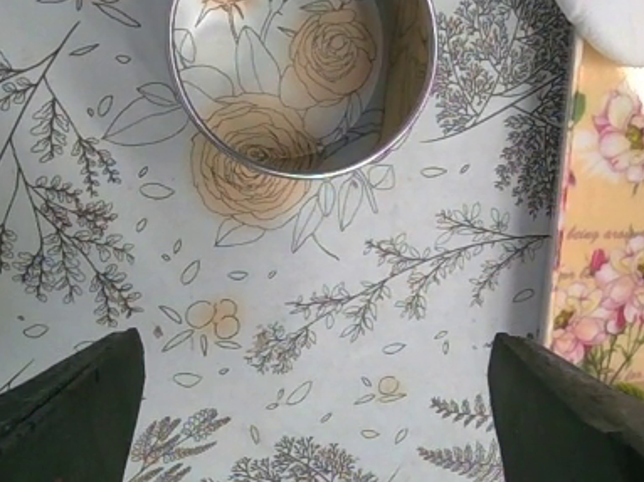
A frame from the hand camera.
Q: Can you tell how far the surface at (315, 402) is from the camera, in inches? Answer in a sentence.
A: In camera coordinates, the surface at (315, 402) has a depth of 9.8 inches.
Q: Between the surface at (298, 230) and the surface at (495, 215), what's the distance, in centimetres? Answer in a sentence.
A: Measured in 3D, the distance from the surface at (298, 230) to the surface at (495, 215) is 7.0 centimetres.
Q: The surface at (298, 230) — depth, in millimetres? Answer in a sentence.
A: Relative to the camera, the surface at (298, 230) sits at a depth of 234 millimetres.
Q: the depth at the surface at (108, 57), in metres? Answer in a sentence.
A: In this image, the depth of the surface at (108, 57) is roughly 0.207 metres.
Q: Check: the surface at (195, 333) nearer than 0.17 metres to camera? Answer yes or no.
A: No
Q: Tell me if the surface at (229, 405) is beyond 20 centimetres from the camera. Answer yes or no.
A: Yes
